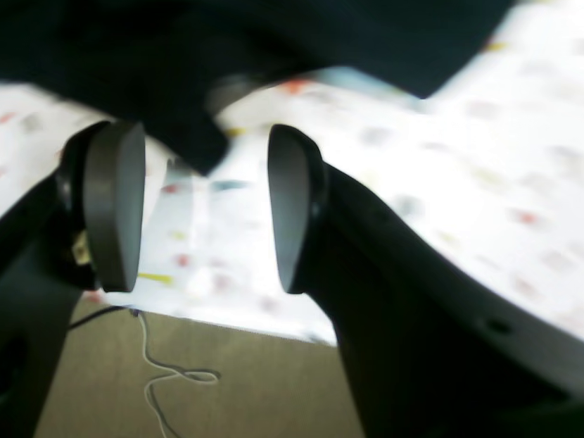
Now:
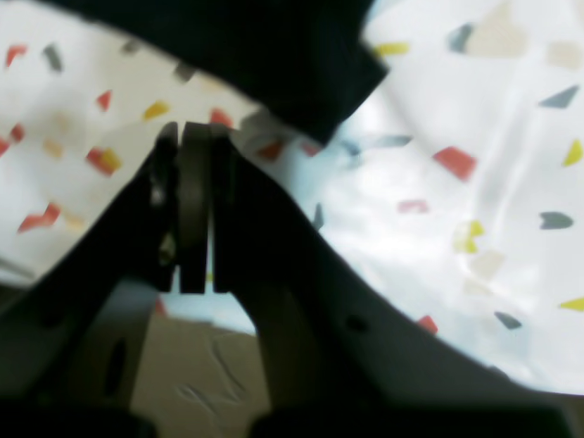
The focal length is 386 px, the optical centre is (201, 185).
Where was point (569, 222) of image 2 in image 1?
hidden
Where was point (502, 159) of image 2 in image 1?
hidden
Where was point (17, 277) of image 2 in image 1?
out of view
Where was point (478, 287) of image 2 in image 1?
hidden
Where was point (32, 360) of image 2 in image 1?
on the gripper
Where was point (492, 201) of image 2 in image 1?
hidden
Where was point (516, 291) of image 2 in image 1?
hidden
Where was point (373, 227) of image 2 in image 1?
[237, 237]
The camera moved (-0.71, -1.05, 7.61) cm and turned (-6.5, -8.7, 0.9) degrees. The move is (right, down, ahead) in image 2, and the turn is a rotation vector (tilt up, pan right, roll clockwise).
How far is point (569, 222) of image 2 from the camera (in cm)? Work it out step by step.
Match in image 1: hidden, so can't triangulate
Depth by eye ≈ 11.6 cm
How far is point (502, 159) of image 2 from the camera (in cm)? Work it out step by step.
Match in image 1: hidden, so can't triangulate
Depth by eye ≈ 11.4 cm
